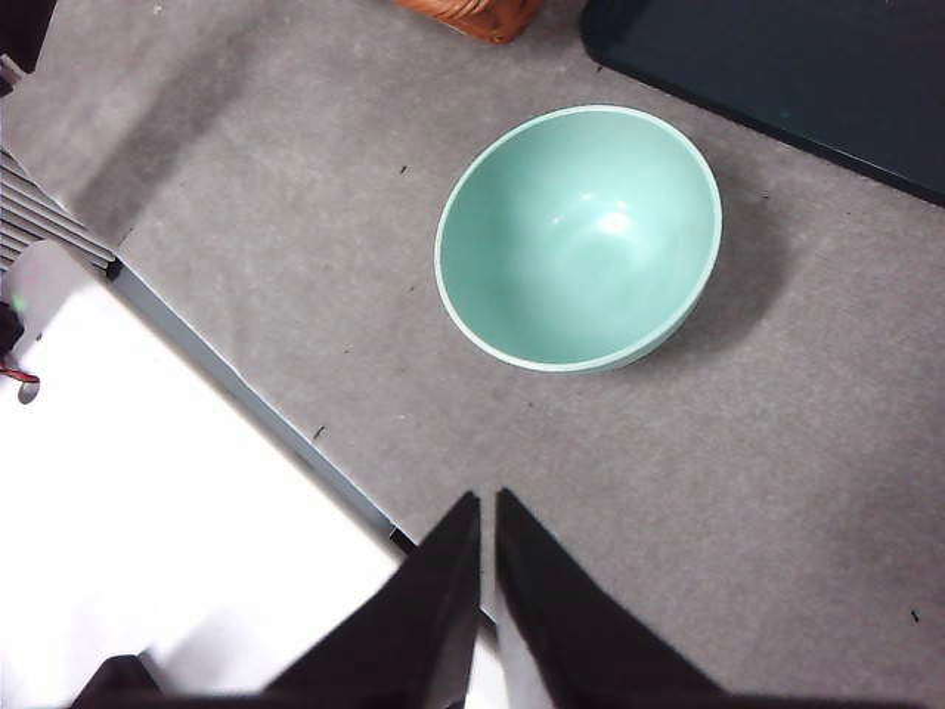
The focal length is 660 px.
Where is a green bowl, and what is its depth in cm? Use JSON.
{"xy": [579, 238], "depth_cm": 33.2}
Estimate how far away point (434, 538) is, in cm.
10.1
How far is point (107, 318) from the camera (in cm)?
44.1
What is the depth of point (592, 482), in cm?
29.6
